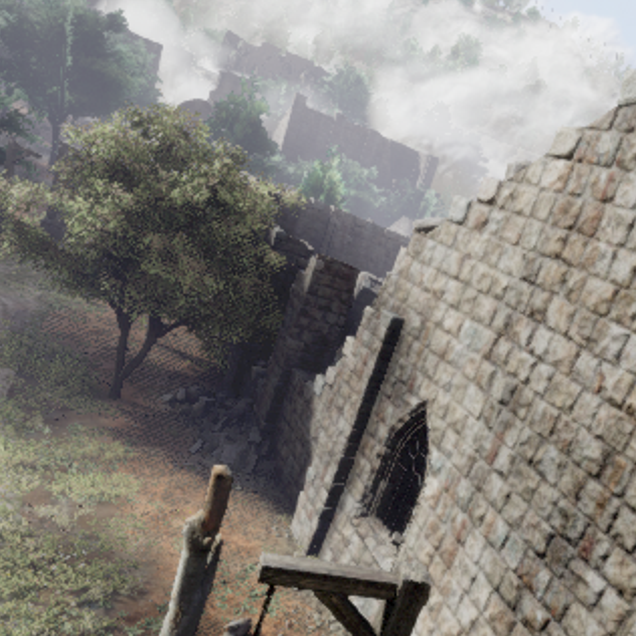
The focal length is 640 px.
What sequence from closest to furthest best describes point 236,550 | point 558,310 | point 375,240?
point 558,310
point 236,550
point 375,240

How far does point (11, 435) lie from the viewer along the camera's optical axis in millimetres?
16531

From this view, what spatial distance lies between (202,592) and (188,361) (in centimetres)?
1709

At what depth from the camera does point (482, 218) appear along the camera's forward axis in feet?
38.5

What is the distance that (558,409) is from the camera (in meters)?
8.66

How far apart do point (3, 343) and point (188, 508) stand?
10082 mm

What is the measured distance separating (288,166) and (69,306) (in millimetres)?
46691

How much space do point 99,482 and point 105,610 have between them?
4270mm

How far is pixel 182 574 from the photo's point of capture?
30.3ft

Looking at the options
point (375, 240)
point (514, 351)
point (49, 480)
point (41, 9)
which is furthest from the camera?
point (41, 9)

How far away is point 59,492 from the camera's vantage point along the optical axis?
14.6 meters

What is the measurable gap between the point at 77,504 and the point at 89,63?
51.7 meters

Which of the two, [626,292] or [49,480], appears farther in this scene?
[49,480]

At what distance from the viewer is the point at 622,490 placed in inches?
283

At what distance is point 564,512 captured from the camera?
7980 millimetres

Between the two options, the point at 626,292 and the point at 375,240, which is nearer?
the point at 626,292

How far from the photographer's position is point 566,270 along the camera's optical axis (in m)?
9.27

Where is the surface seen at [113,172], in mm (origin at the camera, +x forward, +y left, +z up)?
(18938, 5047, 3555)

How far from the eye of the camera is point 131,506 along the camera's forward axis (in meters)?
14.8

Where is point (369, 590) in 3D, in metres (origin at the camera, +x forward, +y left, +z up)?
(5.45, -0.45, -2.43)

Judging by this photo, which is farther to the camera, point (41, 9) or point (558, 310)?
point (41, 9)

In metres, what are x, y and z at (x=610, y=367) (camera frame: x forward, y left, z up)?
(7.94, -3.84, -0.63)

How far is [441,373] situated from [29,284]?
2292 cm
